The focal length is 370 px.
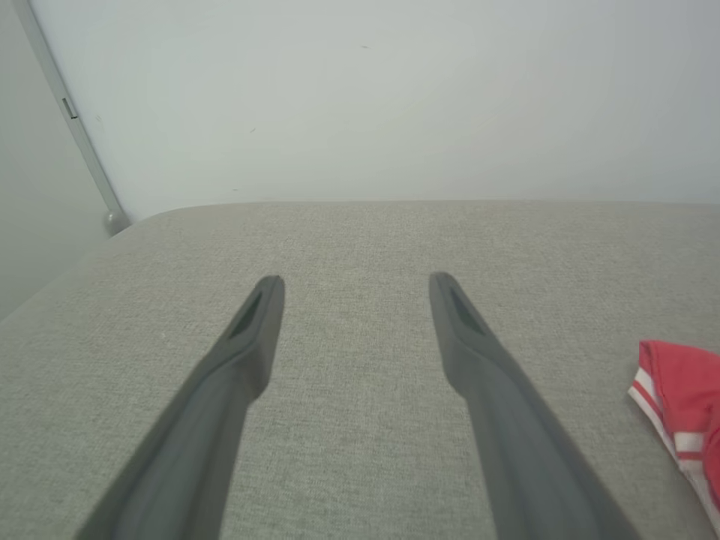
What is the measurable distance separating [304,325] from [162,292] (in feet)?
0.485

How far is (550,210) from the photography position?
404 millimetres

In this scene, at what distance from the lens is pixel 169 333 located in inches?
11.11

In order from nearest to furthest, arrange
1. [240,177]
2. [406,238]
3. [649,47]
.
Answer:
[406,238] → [649,47] → [240,177]

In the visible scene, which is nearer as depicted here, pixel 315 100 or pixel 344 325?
pixel 344 325

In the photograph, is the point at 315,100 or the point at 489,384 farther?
the point at 315,100

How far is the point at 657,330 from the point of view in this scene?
0.769 ft

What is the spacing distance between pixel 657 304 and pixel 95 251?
1.843 feet

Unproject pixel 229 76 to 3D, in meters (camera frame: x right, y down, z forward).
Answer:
(-0.220, -0.326, 0.610)

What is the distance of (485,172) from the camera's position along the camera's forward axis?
615 millimetres

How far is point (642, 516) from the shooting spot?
15.9 cm

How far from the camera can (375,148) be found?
63.1 centimetres

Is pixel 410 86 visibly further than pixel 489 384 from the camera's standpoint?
Yes

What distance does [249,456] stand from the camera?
20.0cm

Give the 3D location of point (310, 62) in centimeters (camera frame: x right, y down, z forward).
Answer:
(-7.8, -33.0, 57.1)

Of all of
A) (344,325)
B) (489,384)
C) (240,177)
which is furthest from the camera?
(240,177)

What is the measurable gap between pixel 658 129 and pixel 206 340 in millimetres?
676

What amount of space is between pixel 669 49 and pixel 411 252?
49.3 centimetres

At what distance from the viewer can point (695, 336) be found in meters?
0.227

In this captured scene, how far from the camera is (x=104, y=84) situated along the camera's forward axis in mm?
660

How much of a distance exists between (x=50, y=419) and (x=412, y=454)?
0.224m

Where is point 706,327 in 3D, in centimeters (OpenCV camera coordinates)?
(23.4, 3.9, 23.2)

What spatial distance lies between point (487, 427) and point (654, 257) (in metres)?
0.331
